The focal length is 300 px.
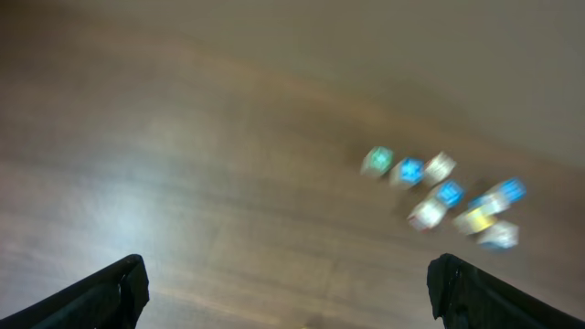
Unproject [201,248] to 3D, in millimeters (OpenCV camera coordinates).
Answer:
(-121, 108, 388)

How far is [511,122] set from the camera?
0.486m

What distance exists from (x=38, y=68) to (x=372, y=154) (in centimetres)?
52.7

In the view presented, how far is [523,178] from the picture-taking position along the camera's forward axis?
1.719ft

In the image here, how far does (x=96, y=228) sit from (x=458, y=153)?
0.572m

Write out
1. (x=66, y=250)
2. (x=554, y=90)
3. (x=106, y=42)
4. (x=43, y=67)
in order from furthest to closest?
(x=106, y=42), (x=43, y=67), (x=554, y=90), (x=66, y=250)

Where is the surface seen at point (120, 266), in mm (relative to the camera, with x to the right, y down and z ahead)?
(-48, 28, 82)

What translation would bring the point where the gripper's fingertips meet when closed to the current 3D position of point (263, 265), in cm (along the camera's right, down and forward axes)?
(-3.9, 9.9, 29.8)

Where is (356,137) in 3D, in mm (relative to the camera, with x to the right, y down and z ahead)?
(105, -47, 498)

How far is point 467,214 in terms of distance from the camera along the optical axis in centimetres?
44.9

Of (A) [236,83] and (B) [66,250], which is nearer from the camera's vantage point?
(B) [66,250]

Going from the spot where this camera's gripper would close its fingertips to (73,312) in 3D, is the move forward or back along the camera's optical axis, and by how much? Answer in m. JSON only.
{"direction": "back", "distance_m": 0.031}

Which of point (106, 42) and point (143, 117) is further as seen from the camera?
point (106, 42)

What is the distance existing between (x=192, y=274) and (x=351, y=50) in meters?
0.375

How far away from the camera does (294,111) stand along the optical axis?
1.626 ft

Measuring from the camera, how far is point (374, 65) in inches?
17.51

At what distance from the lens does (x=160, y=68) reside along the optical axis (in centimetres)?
48.5

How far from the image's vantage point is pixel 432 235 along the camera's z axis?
45.3 centimetres

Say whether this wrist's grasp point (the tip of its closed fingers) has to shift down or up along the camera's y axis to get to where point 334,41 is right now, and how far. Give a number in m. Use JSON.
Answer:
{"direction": "up", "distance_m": 0.210}

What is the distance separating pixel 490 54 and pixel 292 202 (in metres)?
0.330

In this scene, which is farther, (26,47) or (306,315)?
(26,47)

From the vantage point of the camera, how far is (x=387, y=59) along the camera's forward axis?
42.9 cm

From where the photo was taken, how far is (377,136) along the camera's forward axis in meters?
0.506

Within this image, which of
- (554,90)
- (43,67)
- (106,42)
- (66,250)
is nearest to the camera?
(66,250)

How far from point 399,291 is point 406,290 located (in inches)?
0.39

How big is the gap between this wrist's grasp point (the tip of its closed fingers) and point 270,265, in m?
0.317

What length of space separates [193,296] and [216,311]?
0.110 feet
